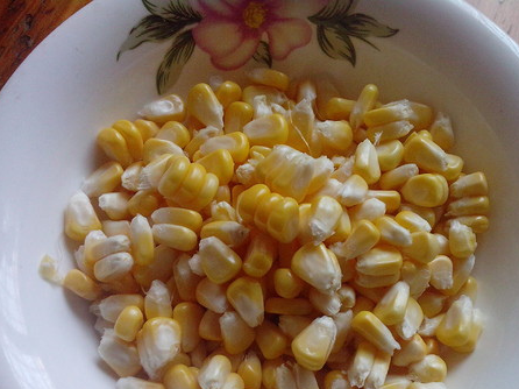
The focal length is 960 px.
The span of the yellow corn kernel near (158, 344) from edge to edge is 1.0 centimetres.
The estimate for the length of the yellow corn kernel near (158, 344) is 1.4 centimetres.
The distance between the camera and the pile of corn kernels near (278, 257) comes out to 23.1 centimetres.
